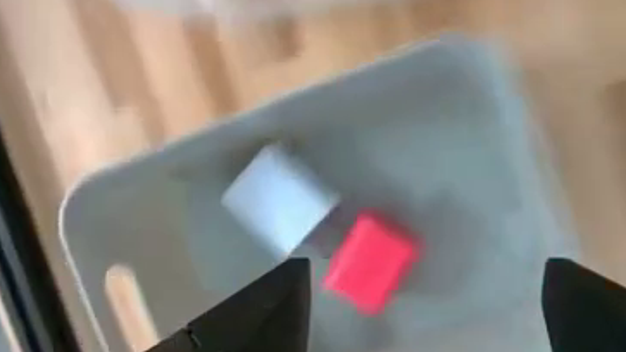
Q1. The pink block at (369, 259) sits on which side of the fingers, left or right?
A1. Left.

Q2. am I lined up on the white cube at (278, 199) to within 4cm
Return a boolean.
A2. False

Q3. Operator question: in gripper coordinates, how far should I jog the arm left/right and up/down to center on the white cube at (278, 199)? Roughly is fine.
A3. Left: 6cm and down: 4cm.

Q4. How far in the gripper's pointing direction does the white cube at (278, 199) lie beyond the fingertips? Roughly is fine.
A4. 16cm.

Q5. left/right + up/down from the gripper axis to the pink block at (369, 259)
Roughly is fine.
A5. Left: 2cm and down: 7cm.

